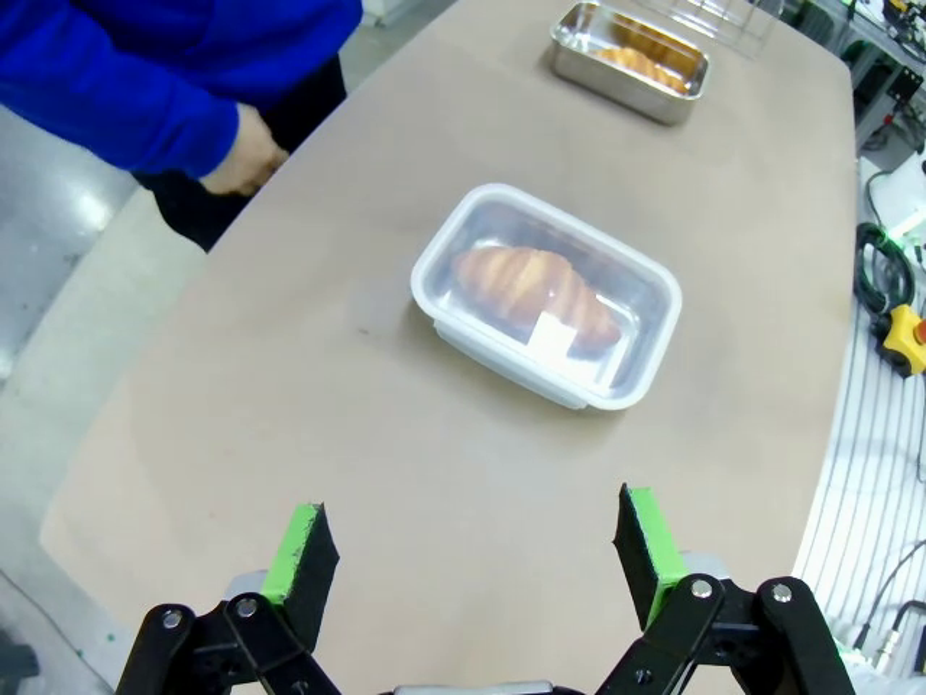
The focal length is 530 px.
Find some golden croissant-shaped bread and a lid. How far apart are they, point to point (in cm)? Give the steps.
Golden croissant-shaped bread: at (518, 283), depth ≈ 40.6 cm
Lid: at (567, 304), depth ≈ 40.5 cm
Difference in the image plane ≈ 4.2 cm
Depth difference = 40.6 − 40.5 = 0.1 cm
Distance = √(difference in the image plane² + depth difference²) = √(4.2² + 0.1²) = 4.2 cm
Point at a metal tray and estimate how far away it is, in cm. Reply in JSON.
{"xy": [593, 28], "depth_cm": 58.1}
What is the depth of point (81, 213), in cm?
150.7
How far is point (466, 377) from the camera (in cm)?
41.5
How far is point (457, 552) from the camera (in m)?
0.367
